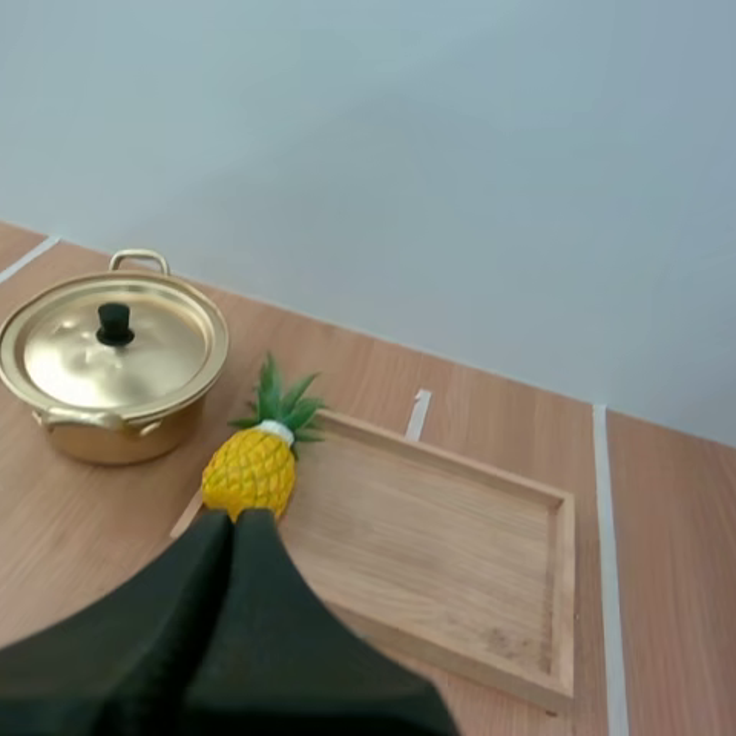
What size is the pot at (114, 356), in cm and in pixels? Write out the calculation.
Real size ≈ 16.6 cm
Opposite edges: (62, 283), (184, 439)
Size in the image = √((184 − 62)² + (439 − 283)²) = 198 px
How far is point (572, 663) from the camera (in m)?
0.379
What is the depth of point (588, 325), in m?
0.532
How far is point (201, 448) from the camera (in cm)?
47.8
